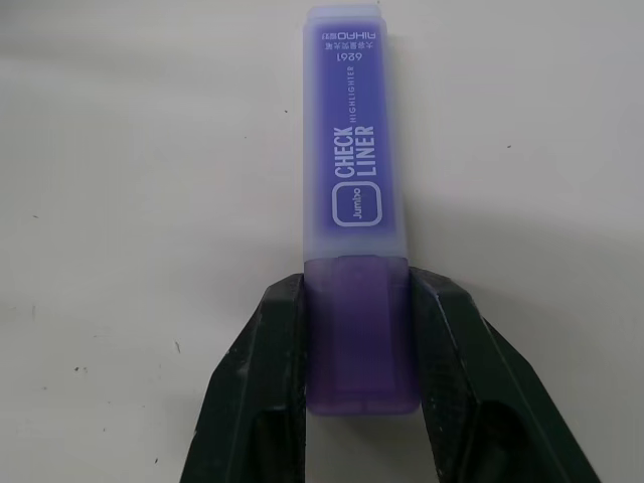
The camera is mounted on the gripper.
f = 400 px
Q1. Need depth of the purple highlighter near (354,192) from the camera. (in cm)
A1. About 9.5 cm from the camera.

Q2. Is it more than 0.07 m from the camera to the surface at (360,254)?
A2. Yes.

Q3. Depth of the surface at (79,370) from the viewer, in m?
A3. It's roughly 0.101 m from the lens.

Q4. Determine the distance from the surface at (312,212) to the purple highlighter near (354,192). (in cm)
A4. Roughly 1.1 cm.

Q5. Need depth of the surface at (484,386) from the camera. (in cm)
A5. 6.0 cm, roughly.

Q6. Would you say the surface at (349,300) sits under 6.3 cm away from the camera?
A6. No.

